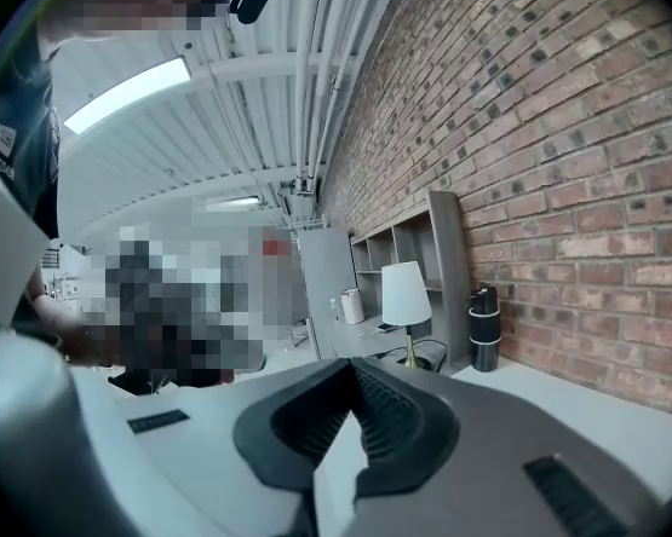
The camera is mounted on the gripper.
1. Distance from camera: which is greater, the point at column 344, row 140 or the point at column 402, row 127?
The point at column 344, row 140
2. Depth-wise, which is further back, the point at column 303, row 111 or the point at column 423, row 126?
The point at column 303, row 111
3. How far from the camera would you say the point at column 477, row 328 is?
422 mm
4. How far from the point at column 477, row 328 is the point at column 303, row 111?
1921 mm
5. Depth to the point at column 451, row 371, please.
492 mm
6. Tell me how far it is between the point at column 344, row 140 and the point at column 423, row 126.
1242 mm
7. Compute the depth of the point at column 391, row 307 in camera coordinates.
523 mm
8. Measure the point at column 451, row 371 to the point at column 391, row 307, straight line.
311 mm
